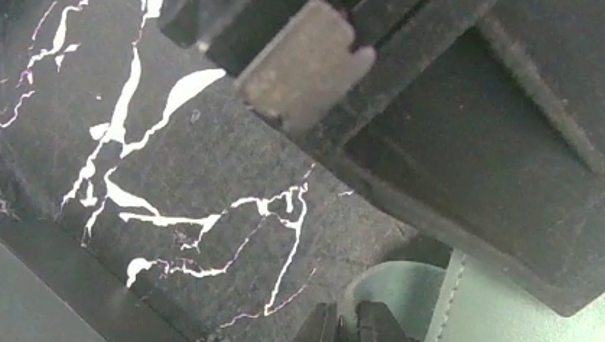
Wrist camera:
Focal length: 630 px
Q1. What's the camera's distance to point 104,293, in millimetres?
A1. 199

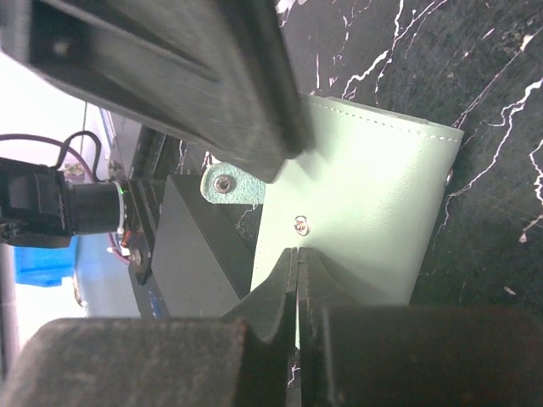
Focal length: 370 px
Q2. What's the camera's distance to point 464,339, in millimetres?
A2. 36

